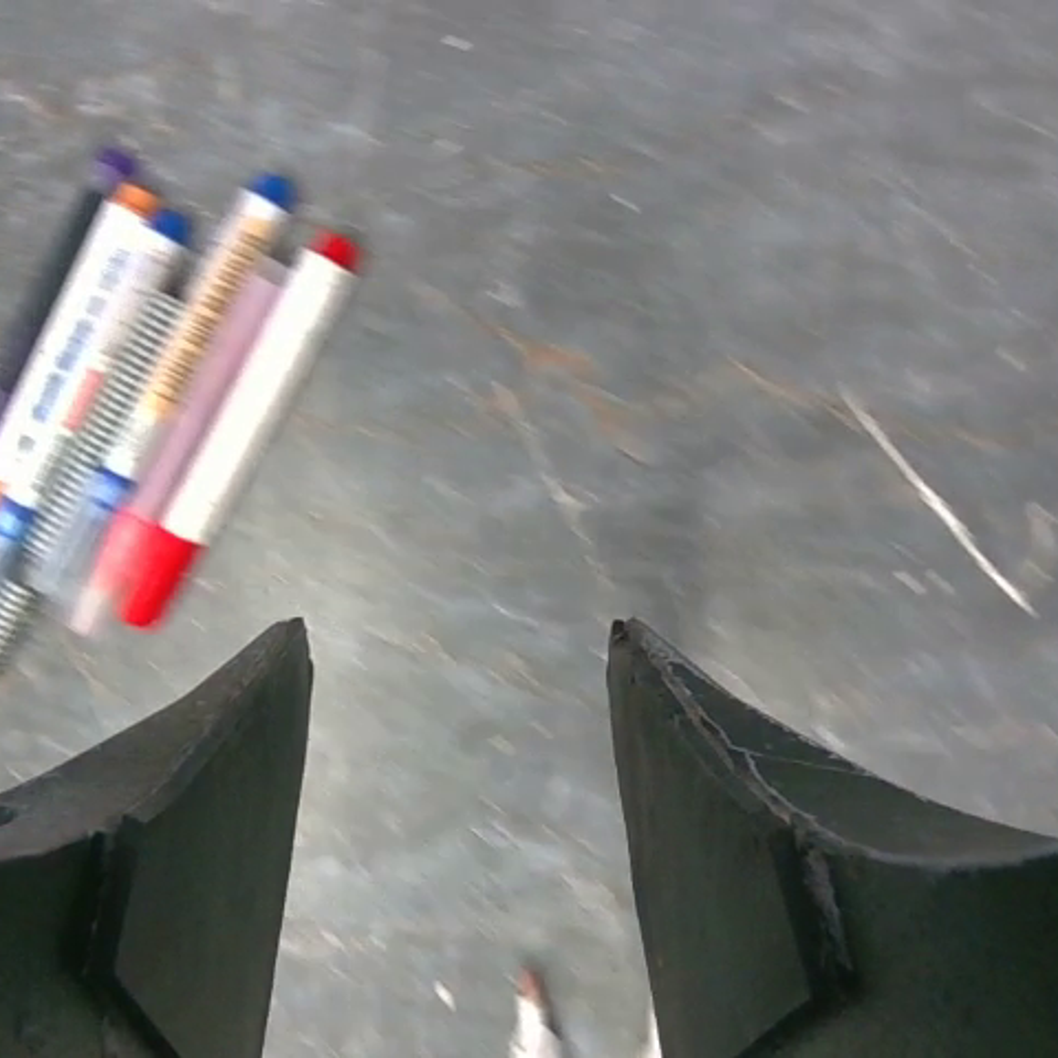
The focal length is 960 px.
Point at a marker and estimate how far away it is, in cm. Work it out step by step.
Pixel: (307, 307)
Opposite edges: (128, 623), (348, 241)
Size in the image = sqrt((348 - 128)**2 + (623 - 241)**2) = 441 px
Real size ~ 12.4 cm
Distance = focal length * real size / size in the image = 960 * 12.4 / 441 = 27.0 cm
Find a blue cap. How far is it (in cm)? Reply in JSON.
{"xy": [276, 186], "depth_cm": 25.9}
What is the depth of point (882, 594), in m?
0.242
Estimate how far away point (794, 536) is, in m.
0.245
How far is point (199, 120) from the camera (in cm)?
26.7
